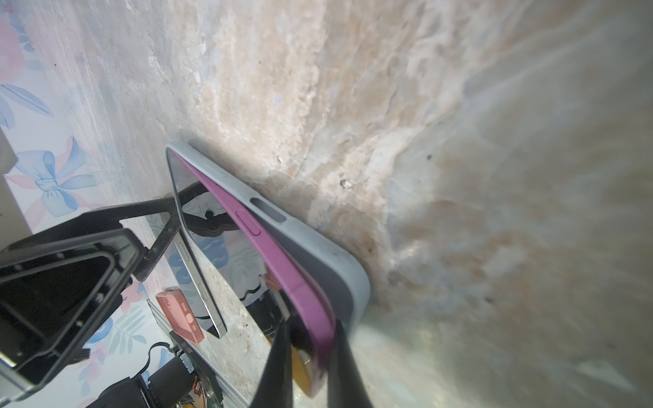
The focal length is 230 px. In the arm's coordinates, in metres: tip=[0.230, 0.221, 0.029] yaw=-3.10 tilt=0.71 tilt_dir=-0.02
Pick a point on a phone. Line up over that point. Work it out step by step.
Phone: at (297, 282)
Spot straight below the gripper: (333, 305)
Gap right in the picture: about -0.001 m
Gap up in the picture: about 0.027 m
Picture right, in the arm's axes = (cos(yaw), sin(yaw)) = (cos(-3.10), sin(-3.10)) = (-0.999, -0.042)
Picture up, in the arm's axes = (-sin(yaw), cos(yaw)) = (0.042, -0.999)
Move = gap right * picture right + gap up * picture up = -0.001 * (-0.999, -0.042) + 0.027 * (0.042, -0.999) = (0.002, -0.027) m
Goal = tip + move = (0.230, 0.221) + (0.002, -0.027) = (0.232, 0.194) m
Distance to move = sqrt(0.002^2 + (-0.027)^2) = 0.027 m
Lined up to begin with (within 0.02 m)? 0.027 >= 0.02, so no
